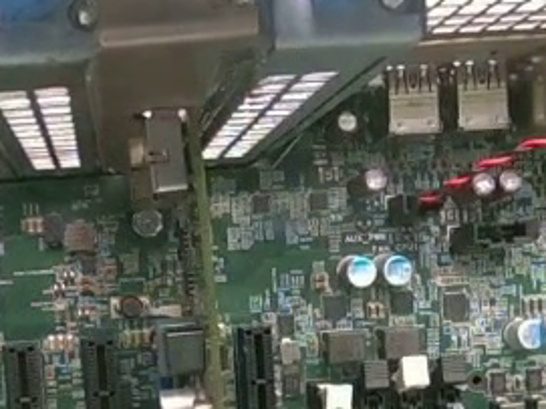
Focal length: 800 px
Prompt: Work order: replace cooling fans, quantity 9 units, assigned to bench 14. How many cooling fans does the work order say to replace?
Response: The work order says to replace 9 units.

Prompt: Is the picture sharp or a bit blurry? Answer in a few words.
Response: A bit blurry.

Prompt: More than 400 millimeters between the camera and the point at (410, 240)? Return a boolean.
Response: false

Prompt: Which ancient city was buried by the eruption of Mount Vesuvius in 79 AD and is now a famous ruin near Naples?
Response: The city was Pompeii.

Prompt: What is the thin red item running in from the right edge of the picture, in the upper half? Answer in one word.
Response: Wire

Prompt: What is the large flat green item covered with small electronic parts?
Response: It is a circuit board.

